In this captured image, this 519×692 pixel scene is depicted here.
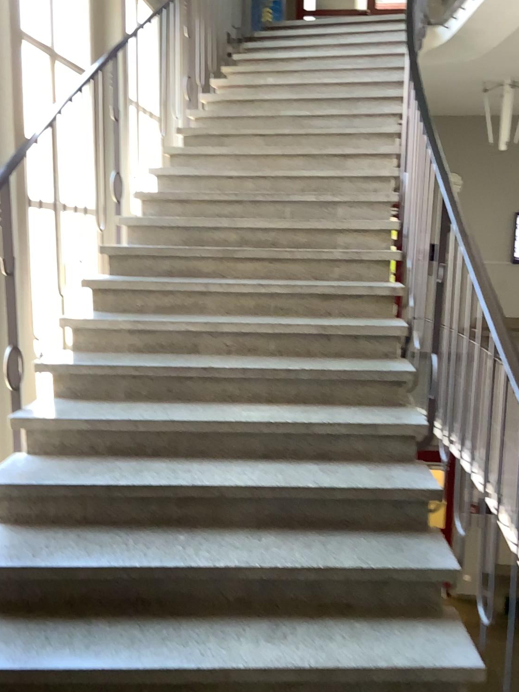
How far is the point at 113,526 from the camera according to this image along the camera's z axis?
8.36 ft

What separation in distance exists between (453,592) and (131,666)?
997mm

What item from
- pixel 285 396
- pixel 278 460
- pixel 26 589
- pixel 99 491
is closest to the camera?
pixel 26 589

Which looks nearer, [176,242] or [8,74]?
[8,74]

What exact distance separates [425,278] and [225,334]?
101 cm

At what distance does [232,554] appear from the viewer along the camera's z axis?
92.8 inches

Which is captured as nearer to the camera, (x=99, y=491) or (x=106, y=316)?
(x=99, y=491)

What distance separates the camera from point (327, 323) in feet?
11.7

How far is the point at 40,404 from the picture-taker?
3111mm

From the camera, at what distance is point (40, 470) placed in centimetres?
270

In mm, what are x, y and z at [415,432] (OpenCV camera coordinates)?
(620, 342, 2953)

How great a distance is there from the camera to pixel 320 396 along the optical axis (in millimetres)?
3144

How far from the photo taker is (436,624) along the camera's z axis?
2.24 m

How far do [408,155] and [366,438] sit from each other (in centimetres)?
157

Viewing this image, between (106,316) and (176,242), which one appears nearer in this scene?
(106,316)

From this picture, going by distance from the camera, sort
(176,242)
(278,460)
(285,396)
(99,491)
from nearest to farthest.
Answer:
1. (99,491)
2. (278,460)
3. (285,396)
4. (176,242)

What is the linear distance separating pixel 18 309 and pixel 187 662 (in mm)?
1824

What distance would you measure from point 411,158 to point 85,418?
79.4 inches

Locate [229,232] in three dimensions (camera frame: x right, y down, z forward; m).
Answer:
(-0.17, -0.65, 4.36)

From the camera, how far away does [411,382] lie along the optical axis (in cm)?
322

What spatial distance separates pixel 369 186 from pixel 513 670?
11.0 ft

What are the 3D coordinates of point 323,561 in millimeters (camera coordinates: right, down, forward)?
(200, 671, 2301)

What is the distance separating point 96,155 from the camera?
3.94 meters
